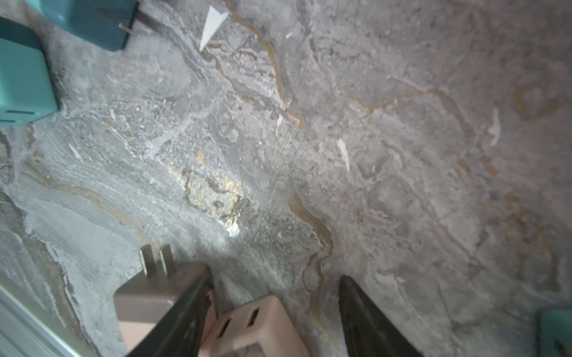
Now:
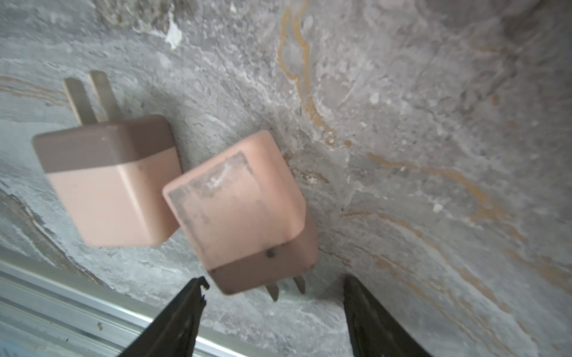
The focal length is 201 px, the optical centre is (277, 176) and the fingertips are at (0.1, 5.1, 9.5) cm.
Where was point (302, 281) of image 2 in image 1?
out of view
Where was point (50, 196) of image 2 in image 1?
[90, 277]
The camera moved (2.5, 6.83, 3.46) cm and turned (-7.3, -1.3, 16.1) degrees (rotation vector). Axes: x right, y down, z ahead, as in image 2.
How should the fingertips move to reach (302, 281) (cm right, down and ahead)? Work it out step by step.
Same point in image 1: out of view, so can't triangulate
Depth by eye ≈ 9.8 cm
Right of the camera ≈ 1.3 cm
Down from the camera ≈ 4.8 cm
Offset = (right, down, depth) - fingertips = (1.3, 4.8, 9.8) - (0.1, 5.1, 9.5) = (1.2, -0.3, 0.3) cm
If I closed now, would that point be between the fingertips? yes
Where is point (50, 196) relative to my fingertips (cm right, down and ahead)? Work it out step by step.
Same point in image 1: (90, 277)
Lens distortion: small
Corrected for the turn = (90, 277) rotated by (7.3, 1.3, -16.1) degrees = (139, 288)
Parallax in y = 288 - 196 = 92 px
Pixels from centre = 288 - 176 = 112 px
Depth = (focal length × move down - pixels from centre × move ahead) / parallax = (201 × 6.83 - 112 × 3.46) / 92 = (1372.83 - 387.52) / 92 = 985.31 / 92 = 10.7 cm
Right of the camera = (x - centre x) × depth / focal length = (50 - 277) × 10.7 / 201 = -12.1 cm
Down from the camera = (y - centre y) × depth / focal length = (196 - 176) × 10.7 / 201 = 1.1 cm
Offset = (right, down, depth) - fingertips = (-12.1, 1.1, 10.7) - (0.1, 5.1, 9.5) = (-12.2, -4.0, 1.2) cm
If I closed now, would that point be between the fingertips? no
